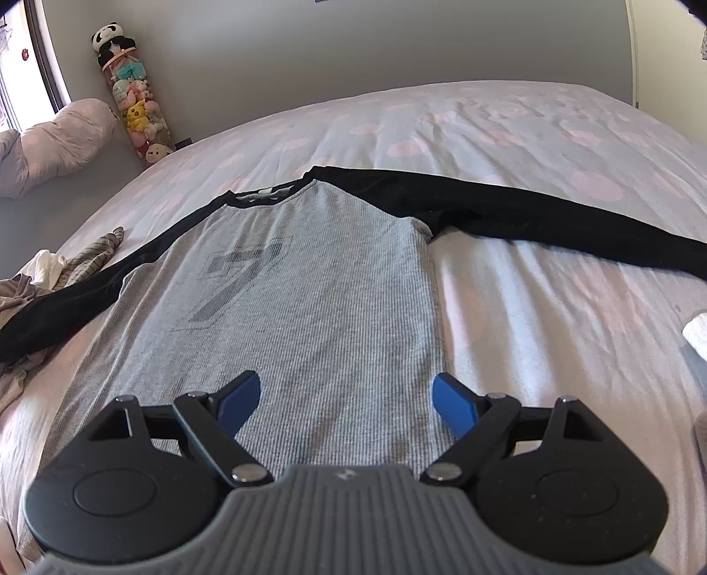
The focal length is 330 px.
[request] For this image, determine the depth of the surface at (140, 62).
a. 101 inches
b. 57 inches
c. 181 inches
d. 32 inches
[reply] b
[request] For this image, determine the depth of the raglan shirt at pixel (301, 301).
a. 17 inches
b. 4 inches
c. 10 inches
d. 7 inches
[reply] c
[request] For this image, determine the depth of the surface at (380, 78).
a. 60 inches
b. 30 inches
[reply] a
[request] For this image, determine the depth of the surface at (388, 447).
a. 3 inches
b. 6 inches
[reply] b
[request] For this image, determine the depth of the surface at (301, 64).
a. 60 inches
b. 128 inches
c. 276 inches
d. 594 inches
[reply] a
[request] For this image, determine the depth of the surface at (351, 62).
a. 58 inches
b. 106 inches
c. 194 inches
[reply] a
